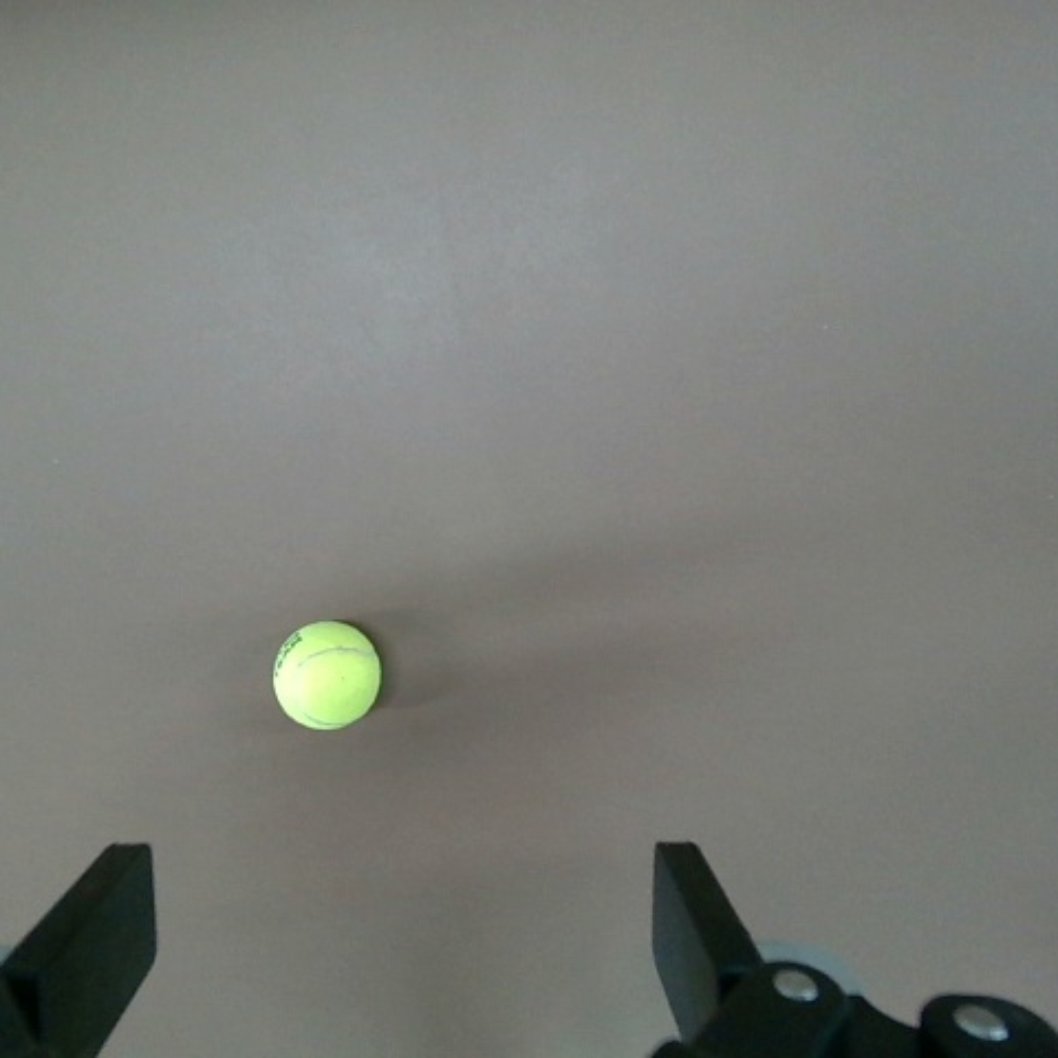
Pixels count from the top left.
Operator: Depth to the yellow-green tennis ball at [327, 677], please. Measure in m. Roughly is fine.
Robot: 0.51 m from the camera.
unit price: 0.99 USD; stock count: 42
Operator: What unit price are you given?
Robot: 0.99 USD
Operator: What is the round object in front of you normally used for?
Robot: It is normally hit back and forth with rackets in a game of tennis.
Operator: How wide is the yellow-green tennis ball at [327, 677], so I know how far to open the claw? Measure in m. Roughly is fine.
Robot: About 0.07 m, judging by the image.
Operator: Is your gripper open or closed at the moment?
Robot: Open
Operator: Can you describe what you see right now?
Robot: A yellow-green tennis ball sits on a plain grey surface, with the two black fingers of my gripper at the bottom of the view.
